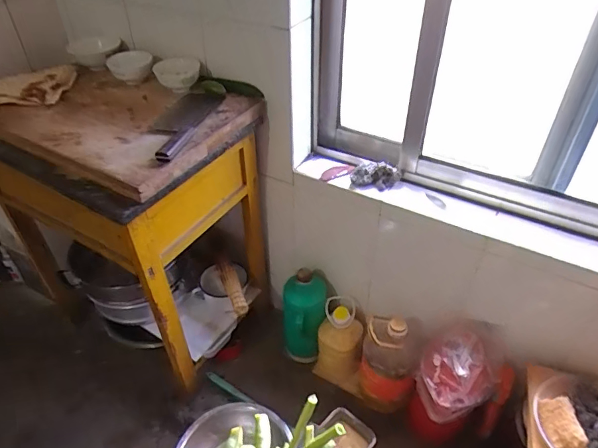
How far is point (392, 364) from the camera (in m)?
1.129
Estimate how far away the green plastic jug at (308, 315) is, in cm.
129.7
